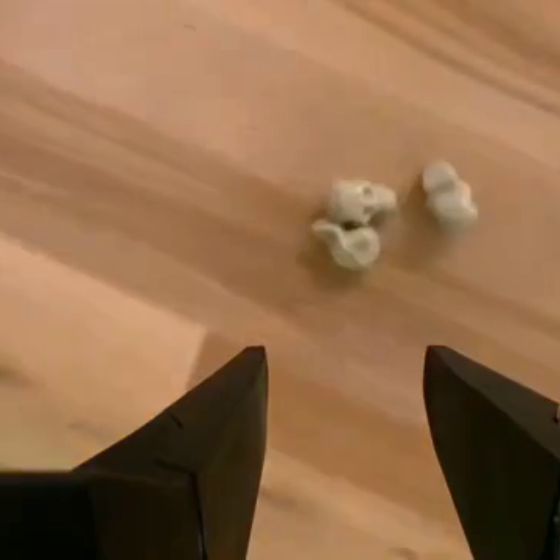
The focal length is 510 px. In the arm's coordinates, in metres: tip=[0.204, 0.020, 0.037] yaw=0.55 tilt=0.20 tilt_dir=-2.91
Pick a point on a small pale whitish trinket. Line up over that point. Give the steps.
Small pale whitish trinket: at (352, 243)
Where the gripper would land: (369, 296)
Error right in the picture ≈ -0.005 m
Error up in the picture ≈ 0.016 m
Picture right, in the arm's axes = (cos(yaw), sin(yaw)) = (cos(0.55), sin(0.55)) = (0.853, 0.523)
Picture up, in the arm's axes = (-sin(yaw), cos(yaw)) = (-0.523, 0.853)
Move = error right × picture right + error up × picture up = -0.005 × (0.853, 0.523) + 0.016 × (-0.523, 0.853) = (-0.013, 0.011) m
Goal = tip + move = (0.204, 0.020) + (-0.013, 0.011) = (0.191, 0.031) m
Length of the move = √((-0.013)² + 0.011²) = 0.017 m
Lined up to begin with (within 0.02 m)? 0.017 < 0.02, so yes
